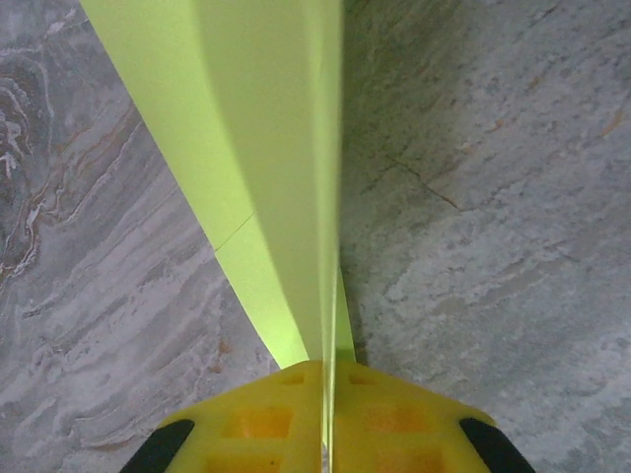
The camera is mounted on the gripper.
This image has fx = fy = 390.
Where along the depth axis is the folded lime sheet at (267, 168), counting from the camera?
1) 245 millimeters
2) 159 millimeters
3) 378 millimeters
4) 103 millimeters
4
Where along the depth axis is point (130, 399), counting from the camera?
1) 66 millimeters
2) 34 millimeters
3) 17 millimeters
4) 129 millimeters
4
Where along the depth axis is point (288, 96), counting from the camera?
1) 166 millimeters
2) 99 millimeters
2
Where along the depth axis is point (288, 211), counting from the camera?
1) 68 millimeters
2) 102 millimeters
2
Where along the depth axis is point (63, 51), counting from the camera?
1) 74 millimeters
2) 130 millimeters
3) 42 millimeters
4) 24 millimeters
2
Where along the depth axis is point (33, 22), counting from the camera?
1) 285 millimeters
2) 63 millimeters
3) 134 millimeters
3
